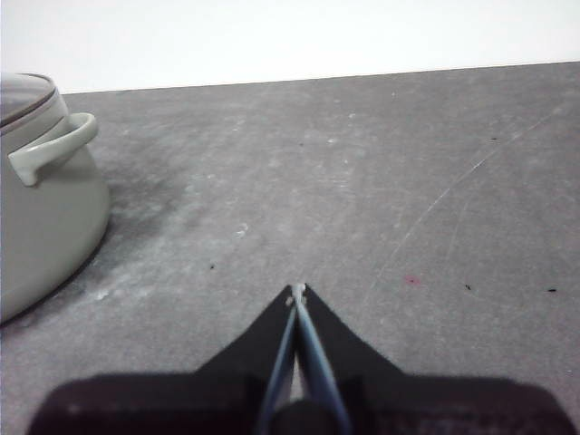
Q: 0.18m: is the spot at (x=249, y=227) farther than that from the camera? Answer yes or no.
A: yes
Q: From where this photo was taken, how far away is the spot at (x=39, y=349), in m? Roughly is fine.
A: 0.29m
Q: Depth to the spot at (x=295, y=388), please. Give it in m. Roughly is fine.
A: 0.24m
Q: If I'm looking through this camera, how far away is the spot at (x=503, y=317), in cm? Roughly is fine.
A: 26cm
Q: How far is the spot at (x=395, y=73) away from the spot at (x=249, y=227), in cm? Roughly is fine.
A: 48cm
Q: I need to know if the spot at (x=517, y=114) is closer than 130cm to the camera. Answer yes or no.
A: yes
